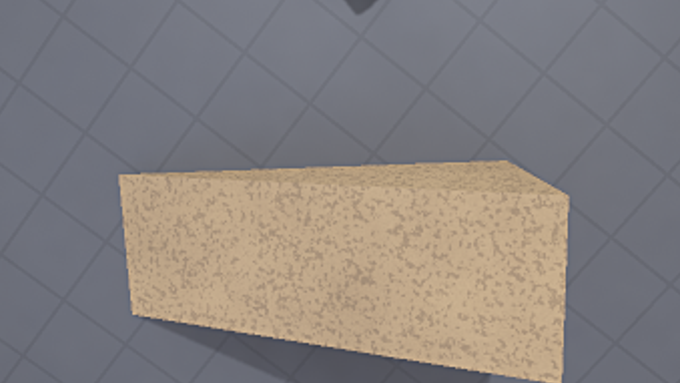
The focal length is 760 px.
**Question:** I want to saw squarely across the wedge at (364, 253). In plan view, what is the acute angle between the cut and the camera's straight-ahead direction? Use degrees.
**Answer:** Around 2°.

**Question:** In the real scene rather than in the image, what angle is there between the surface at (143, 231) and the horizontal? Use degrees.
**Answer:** Around 27°.

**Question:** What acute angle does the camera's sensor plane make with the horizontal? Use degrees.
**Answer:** Around 10°.

